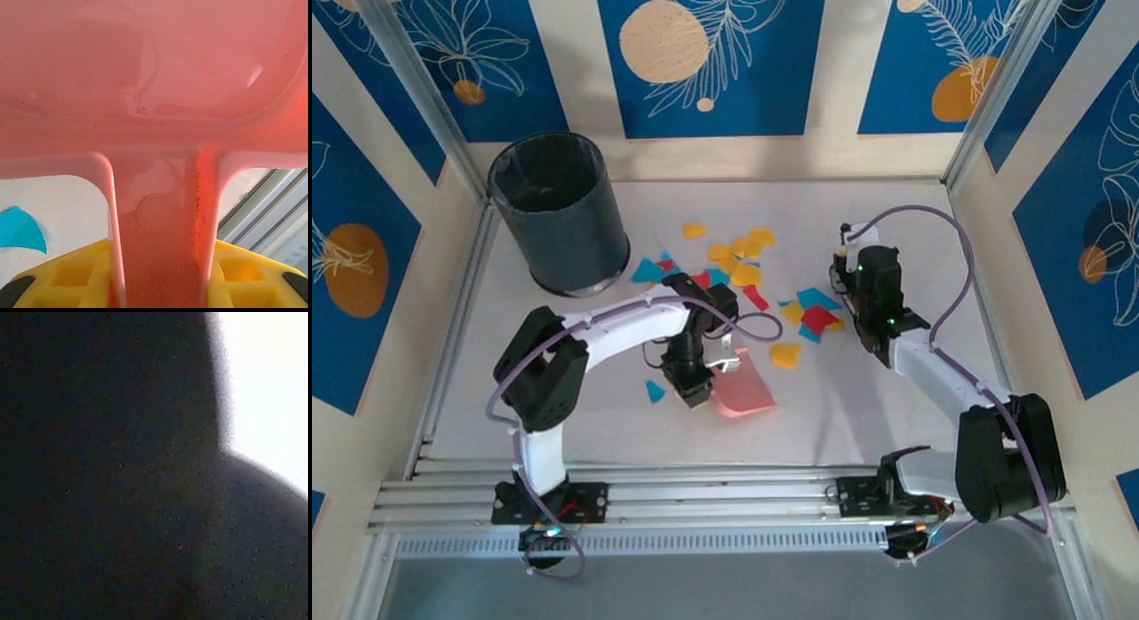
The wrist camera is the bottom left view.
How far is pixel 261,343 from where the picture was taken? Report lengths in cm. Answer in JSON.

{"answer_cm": 41.1}

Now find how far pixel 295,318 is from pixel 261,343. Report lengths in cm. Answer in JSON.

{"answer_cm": 4.6}

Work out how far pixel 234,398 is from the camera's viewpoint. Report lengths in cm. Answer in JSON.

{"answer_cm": 37.5}

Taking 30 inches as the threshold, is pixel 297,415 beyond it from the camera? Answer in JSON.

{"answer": false}

